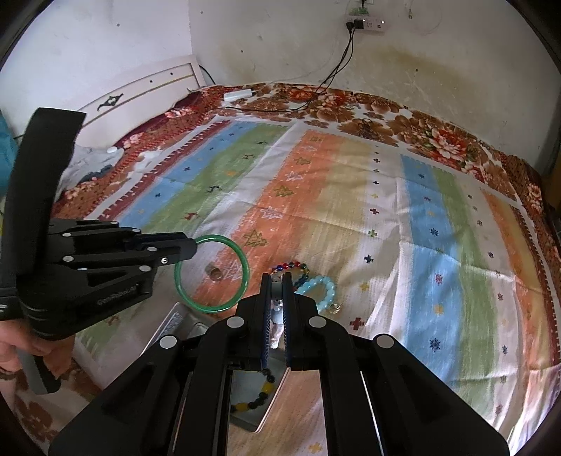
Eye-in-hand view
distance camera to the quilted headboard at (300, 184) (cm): Not found
the white headboard at (140, 91) range from camera (cm): 73
